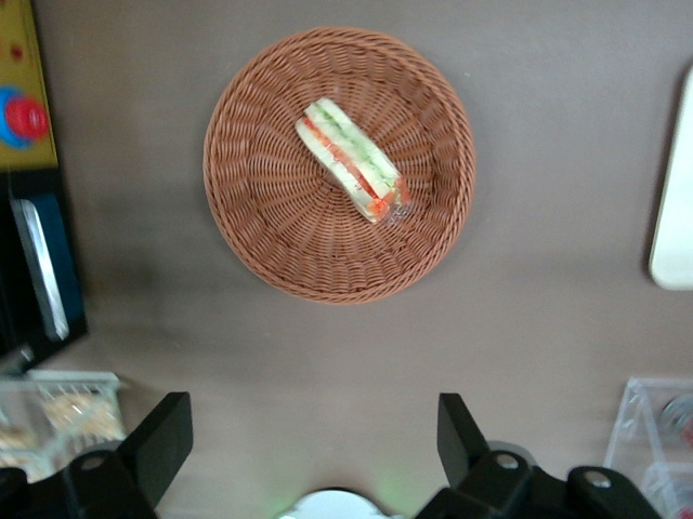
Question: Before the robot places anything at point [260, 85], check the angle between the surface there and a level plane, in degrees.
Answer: 59°.

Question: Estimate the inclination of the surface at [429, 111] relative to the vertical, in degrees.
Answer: 29°.

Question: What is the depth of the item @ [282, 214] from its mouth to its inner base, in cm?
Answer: 4.3 cm.

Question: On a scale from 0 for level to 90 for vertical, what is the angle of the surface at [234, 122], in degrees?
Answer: 55°.

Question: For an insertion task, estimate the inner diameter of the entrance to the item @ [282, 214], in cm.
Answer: 27.4 cm.

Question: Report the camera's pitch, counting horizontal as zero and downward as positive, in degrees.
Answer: 71°.

